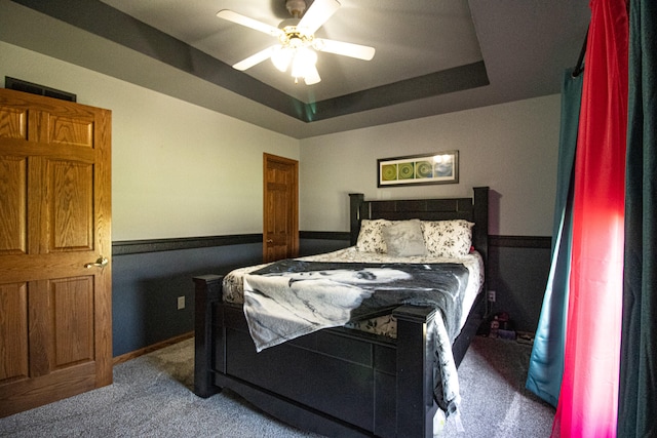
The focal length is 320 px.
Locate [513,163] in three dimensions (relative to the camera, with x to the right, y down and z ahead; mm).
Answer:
(1955, -585, 3344)

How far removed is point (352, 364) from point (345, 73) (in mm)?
2684

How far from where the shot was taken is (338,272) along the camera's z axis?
81.2 inches

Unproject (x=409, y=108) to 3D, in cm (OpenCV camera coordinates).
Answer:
(89, -123, 352)

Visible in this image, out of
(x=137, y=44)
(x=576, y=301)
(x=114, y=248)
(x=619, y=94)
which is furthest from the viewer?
(x=114, y=248)

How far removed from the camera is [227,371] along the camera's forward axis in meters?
2.05

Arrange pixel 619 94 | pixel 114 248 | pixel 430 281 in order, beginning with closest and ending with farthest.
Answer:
pixel 619 94
pixel 430 281
pixel 114 248

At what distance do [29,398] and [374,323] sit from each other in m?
2.28

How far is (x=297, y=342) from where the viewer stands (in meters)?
1.75

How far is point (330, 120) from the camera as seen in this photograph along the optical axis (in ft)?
13.0

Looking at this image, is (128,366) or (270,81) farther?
(270,81)

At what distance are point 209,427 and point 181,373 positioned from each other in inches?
31.7

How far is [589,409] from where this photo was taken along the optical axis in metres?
1.27

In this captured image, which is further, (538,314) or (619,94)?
(538,314)

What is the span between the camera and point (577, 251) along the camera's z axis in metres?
1.56

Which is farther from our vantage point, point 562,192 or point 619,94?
point 562,192

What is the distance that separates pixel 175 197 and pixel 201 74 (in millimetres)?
1221

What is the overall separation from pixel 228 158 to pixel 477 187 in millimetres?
2853

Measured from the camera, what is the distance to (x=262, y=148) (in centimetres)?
421

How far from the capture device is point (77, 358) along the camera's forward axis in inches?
87.1

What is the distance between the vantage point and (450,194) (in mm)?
3678

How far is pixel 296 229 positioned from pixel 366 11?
124 inches

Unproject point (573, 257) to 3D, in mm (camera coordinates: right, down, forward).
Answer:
(1245, 198, 1611)
